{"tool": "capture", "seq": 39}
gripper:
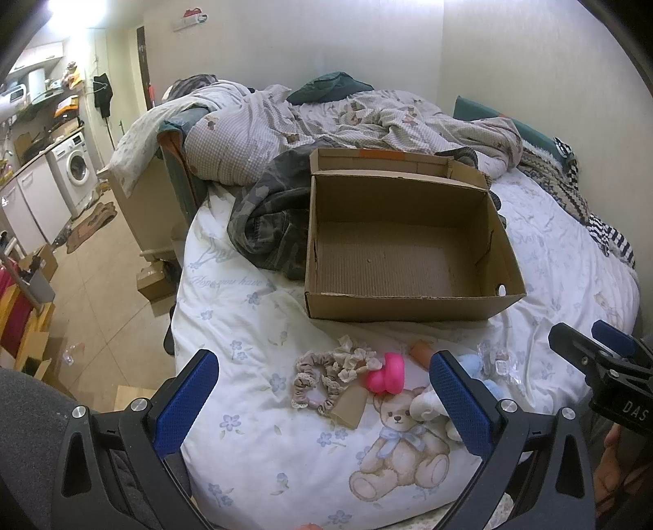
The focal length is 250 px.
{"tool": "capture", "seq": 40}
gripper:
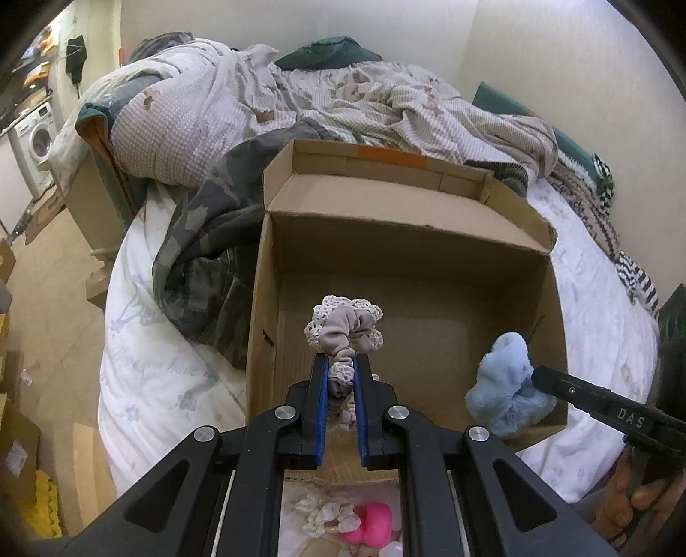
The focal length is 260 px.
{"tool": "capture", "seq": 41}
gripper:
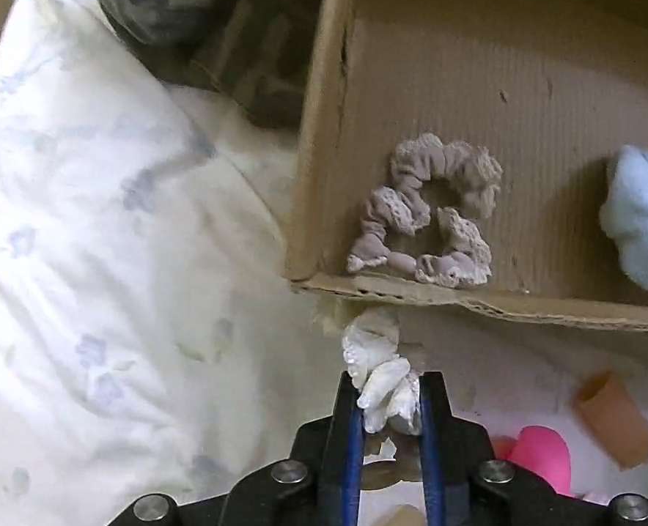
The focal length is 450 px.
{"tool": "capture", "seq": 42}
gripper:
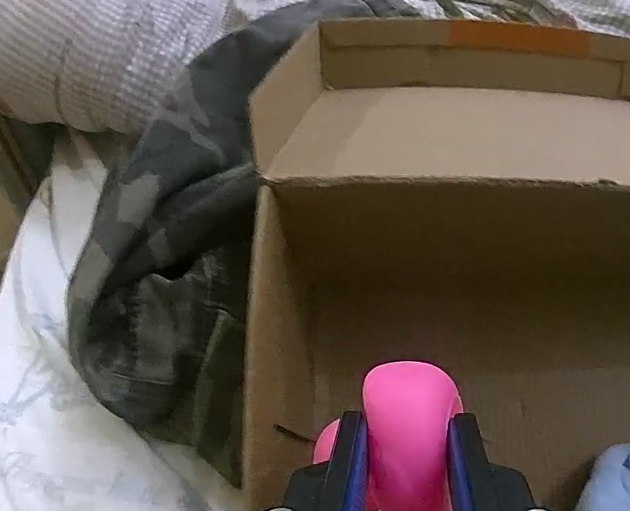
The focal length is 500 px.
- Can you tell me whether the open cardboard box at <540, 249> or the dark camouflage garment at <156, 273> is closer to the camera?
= open cardboard box
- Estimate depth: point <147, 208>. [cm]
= 26.3
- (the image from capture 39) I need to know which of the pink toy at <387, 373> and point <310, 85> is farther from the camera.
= point <310, 85>
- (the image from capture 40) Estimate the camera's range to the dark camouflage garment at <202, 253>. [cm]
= 25.1
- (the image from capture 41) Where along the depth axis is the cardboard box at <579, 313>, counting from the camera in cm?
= 10.2
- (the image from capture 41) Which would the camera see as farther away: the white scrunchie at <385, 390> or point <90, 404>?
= point <90, 404>
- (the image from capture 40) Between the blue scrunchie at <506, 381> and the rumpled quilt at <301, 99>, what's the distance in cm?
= 81.5
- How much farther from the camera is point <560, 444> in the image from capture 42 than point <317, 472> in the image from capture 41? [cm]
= 13.0
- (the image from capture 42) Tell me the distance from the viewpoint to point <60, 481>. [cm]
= 24.4
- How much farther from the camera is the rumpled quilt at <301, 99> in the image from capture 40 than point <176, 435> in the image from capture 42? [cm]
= 36.7
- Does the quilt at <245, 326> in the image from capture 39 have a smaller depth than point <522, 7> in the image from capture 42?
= yes
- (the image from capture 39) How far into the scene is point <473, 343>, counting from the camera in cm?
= 29.9
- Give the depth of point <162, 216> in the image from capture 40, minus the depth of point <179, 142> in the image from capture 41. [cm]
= 13.5
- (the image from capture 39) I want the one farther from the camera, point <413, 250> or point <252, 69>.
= point <252, 69>
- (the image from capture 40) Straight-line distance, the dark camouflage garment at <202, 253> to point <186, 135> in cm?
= 21.0
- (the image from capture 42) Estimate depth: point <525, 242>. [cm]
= 20.0
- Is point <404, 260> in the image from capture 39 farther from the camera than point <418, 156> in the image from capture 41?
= yes
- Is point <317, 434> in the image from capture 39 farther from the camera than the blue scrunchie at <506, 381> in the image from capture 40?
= yes
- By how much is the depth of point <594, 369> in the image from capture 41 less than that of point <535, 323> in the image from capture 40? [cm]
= 5.2
